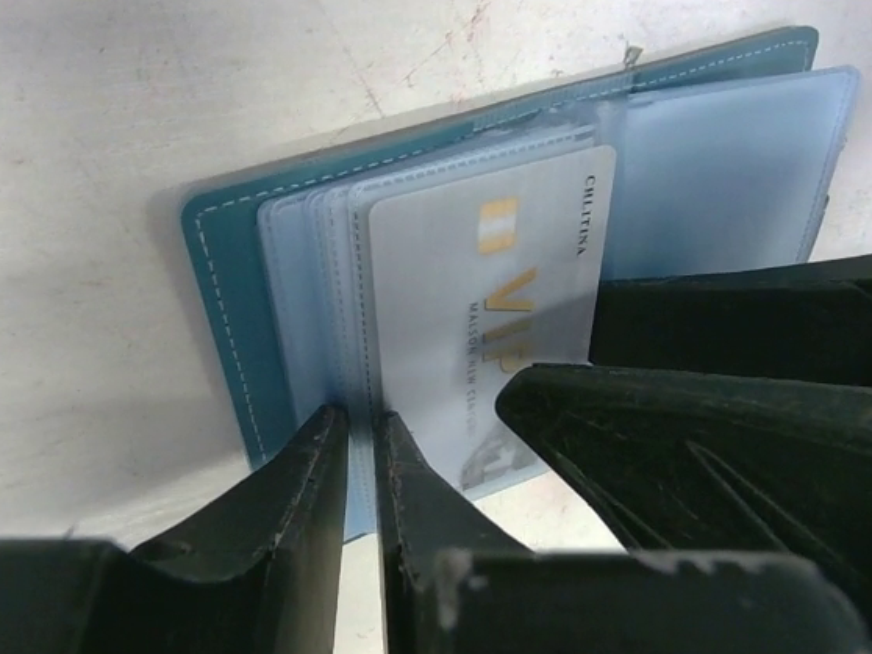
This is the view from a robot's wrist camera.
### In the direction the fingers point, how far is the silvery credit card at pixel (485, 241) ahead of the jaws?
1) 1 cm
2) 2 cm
2

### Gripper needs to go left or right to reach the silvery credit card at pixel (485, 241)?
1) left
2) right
2

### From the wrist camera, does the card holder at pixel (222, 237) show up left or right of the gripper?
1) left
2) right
1

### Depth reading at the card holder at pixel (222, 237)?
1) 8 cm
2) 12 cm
2

